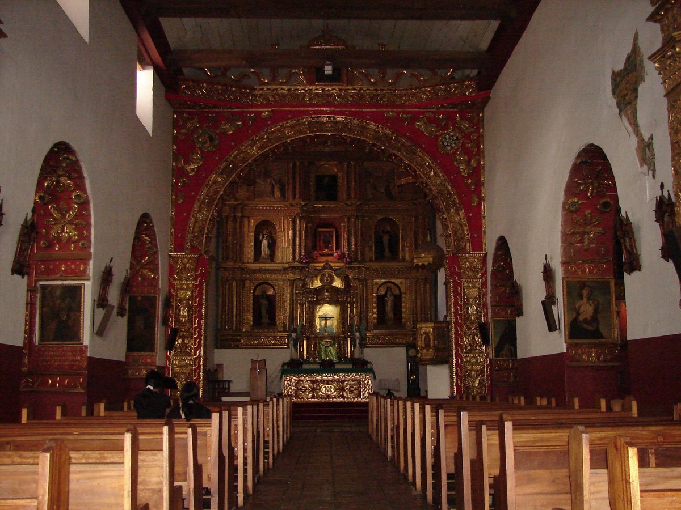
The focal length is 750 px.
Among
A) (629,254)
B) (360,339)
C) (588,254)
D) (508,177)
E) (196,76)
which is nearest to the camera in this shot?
(629,254)

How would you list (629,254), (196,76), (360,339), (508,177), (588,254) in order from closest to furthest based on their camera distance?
(629,254)
(588,254)
(508,177)
(196,76)
(360,339)

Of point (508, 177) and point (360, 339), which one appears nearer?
point (508, 177)

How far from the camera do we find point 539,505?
4.34 meters

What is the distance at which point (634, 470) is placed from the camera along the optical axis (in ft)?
8.08

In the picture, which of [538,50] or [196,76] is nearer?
[538,50]

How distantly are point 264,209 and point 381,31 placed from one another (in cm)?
786

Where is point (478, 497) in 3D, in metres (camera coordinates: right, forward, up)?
(1.04, 5.63, -1.82)

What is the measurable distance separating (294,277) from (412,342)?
408 centimetres

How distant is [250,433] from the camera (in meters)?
8.70

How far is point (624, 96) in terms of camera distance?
888cm

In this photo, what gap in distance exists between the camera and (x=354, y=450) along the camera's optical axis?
12203mm

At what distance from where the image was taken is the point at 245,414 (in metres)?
8.72

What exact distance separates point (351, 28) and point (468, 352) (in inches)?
304

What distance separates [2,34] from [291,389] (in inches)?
495

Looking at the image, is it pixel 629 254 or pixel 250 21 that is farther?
pixel 250 21

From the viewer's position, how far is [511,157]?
14.4 m

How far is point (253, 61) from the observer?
15.3 meters

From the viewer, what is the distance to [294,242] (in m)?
23.1

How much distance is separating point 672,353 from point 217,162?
35.8 ft

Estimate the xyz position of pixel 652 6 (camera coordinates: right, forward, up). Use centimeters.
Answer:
(332, 798, 265)

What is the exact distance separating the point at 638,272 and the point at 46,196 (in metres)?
7.83

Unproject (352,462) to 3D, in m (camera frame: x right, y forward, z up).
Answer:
(0.16, 10.56, -2.93)
